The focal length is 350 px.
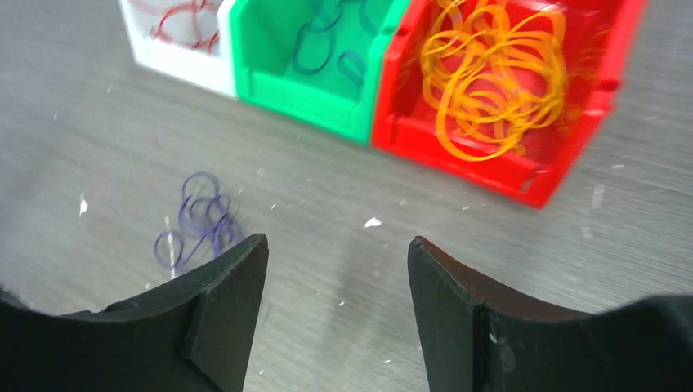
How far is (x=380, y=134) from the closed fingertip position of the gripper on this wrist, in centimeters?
11.6

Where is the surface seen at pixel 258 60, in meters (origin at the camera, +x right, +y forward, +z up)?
(-0.066, 0.280, 0.112)

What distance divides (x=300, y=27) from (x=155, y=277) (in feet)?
0.822

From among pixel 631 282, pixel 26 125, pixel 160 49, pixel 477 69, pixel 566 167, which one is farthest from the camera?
pixel 26 125

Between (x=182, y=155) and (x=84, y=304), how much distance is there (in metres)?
0.156

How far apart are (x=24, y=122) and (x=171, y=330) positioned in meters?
0.464

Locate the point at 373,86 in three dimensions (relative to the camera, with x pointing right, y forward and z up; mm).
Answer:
(20, 226, 73)

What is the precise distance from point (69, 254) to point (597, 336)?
403mm

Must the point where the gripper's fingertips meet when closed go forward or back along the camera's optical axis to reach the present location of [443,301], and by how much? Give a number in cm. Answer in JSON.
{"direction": "back", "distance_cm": 5.2}

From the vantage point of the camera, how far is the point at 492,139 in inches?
9.98

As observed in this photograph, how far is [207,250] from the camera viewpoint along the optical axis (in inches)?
11.57

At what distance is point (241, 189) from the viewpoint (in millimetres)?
301

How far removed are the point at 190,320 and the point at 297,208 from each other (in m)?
0.210

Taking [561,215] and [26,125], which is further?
[26,125]

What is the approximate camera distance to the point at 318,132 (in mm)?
298

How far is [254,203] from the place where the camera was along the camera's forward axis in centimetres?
29.5

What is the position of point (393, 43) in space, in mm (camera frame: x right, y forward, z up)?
(31, 212, 94)

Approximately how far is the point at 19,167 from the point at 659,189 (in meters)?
0.569

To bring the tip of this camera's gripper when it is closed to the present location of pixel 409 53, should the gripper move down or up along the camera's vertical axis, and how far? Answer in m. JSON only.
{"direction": "up", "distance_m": 0.110}

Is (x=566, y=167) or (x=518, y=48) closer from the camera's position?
(x=566, y=167)

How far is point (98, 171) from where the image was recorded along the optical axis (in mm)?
344

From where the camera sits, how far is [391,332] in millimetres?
244

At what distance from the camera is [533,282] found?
232 mm

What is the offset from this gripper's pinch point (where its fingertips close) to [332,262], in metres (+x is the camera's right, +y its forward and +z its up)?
(-0.005, 0.117, -0.029)

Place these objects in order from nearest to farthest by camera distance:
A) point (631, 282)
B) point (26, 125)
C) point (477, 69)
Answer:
point (631, 282), point (477, 69), point (26, 125)

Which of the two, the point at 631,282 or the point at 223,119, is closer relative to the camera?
the point at 631,282

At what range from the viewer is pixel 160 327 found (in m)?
0.064
